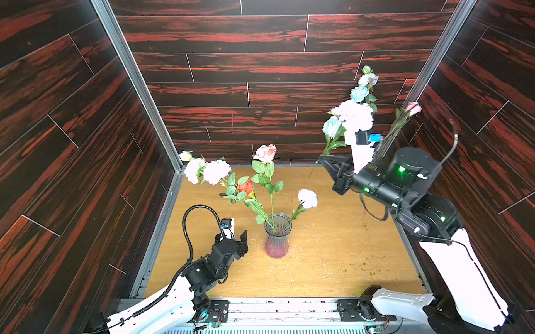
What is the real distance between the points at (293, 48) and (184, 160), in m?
0.584
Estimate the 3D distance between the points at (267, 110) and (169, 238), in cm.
75.2
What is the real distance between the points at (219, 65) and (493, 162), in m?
0.969
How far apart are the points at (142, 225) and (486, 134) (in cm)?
130.3
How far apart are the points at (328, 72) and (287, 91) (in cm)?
17.7
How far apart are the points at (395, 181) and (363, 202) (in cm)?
10.9
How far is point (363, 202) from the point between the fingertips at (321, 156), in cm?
15.0
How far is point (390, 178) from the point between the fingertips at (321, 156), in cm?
17.7
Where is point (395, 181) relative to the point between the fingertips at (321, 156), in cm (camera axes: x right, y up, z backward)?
9.7, -6.8, 14.5
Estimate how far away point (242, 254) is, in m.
0.715
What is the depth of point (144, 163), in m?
0.926
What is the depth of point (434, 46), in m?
0.778
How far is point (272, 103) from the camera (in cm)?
93.8
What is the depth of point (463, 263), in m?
0.356
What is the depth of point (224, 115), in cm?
98.3
